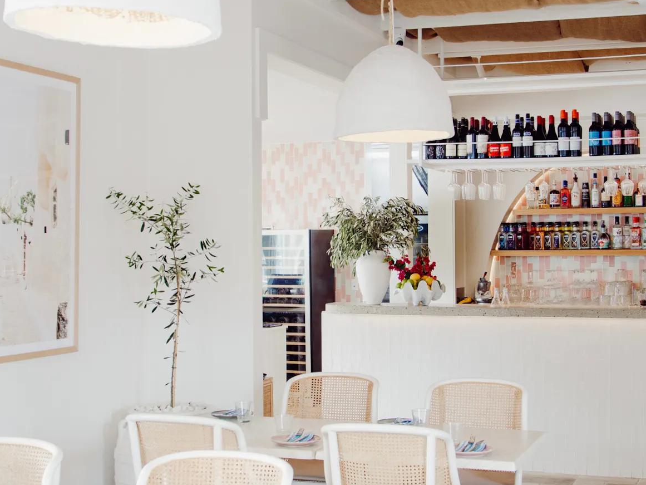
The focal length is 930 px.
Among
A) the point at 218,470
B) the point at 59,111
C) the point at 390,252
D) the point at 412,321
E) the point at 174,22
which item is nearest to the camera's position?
the point at 174,22

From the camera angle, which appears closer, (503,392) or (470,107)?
(503,392)

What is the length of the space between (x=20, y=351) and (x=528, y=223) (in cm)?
561

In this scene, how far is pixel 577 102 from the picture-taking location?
817cm

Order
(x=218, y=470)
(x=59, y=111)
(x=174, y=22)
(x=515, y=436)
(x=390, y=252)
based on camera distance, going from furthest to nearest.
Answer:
1. (x=390, y=252)
2. (x=59, y=111)
3. (x=515, y=436)
4. (x=218, y=470)
5. (x=174, y=22)

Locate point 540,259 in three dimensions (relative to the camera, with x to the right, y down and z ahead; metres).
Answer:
(2.01, 0.16, 8.62)

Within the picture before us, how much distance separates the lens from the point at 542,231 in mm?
8464

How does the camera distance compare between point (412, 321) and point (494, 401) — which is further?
point (412, 321)

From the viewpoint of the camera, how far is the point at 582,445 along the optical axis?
19.2ft

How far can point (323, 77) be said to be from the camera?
5.96 m

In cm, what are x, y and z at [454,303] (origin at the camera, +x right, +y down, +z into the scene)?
(117, 54, 832)

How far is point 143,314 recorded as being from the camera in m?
4.99

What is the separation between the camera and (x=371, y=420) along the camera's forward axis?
4.31 metres

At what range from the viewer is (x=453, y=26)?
21.3 ft

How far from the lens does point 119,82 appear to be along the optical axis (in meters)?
4.86

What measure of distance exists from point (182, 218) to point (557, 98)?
447 cm

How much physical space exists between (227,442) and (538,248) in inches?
227

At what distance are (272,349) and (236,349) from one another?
1275 millimetres

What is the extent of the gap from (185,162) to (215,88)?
1.42 ft

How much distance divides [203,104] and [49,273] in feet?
4.26

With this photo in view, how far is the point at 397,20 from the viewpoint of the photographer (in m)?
6.39

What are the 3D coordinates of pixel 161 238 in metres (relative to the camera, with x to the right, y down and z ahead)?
(-0.86, -0.02, 4.96)

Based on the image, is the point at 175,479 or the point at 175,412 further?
the point at 175,412
